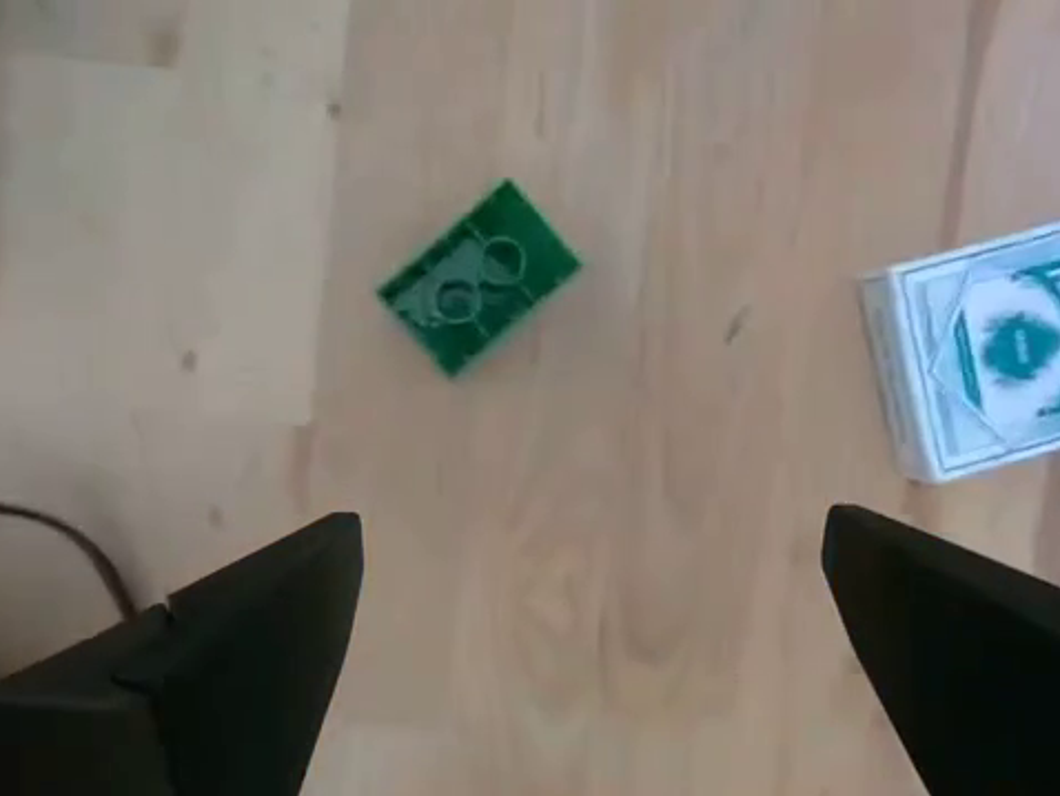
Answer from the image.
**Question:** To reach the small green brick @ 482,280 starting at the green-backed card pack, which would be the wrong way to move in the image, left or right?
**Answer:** Right.

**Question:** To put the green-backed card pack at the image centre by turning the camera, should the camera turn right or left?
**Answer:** Right.

